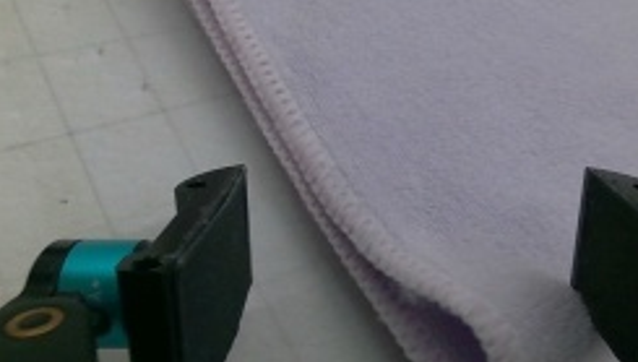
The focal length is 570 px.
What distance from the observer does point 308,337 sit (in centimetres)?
11.0

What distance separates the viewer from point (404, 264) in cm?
8.6

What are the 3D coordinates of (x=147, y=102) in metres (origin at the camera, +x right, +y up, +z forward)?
(-0.039, 0.018, 0.132)

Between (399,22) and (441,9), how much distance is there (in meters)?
0.02

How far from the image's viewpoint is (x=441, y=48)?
0.14 metres

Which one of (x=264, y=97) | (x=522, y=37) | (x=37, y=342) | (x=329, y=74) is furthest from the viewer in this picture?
(x=522, y=37)

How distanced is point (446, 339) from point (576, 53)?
4.37 inches

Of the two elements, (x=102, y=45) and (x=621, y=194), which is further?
(x=102, y=45)

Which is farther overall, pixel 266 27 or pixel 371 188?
pixel 266 27

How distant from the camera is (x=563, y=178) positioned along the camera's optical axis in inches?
4.90

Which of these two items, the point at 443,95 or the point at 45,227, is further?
the point at 443,95

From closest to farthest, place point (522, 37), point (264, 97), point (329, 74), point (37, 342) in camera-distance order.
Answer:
point (37, 342) → point (264, 97) → point (329, 74) → point (522, 37)

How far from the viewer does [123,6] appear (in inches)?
5.79

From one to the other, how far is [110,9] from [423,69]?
80mm

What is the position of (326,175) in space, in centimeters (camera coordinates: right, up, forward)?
(0.1, 0.1, 9.6)

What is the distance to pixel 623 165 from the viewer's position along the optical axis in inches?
5.29

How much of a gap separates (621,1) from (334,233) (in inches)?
5.51

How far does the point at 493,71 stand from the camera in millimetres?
145

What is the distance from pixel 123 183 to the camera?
119 mm

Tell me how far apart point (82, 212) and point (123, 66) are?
4.0 cm

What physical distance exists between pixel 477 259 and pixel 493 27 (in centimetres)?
8.4

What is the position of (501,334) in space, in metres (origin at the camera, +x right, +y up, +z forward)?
(0.026, -0.022, 0.079)

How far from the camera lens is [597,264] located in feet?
0.28
